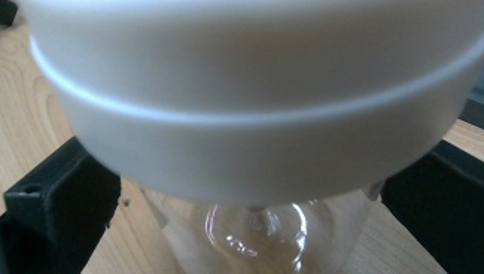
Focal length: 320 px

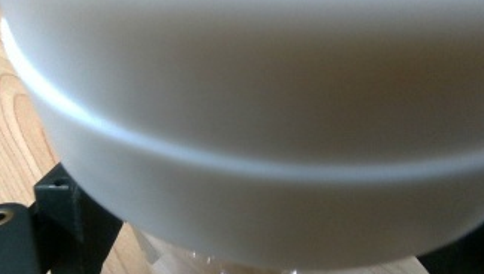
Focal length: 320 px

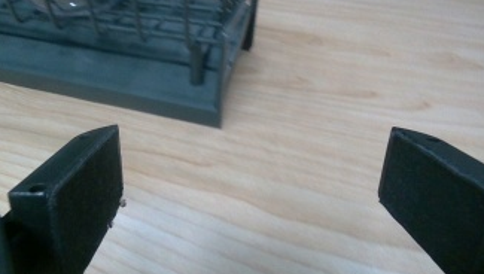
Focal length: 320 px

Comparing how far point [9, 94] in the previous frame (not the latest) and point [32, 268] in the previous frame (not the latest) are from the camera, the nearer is point [32, 268] in the previous frame (not the latest).
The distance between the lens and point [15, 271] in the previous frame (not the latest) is 5.2 cm.
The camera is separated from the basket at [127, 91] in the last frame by 19.2 cm.
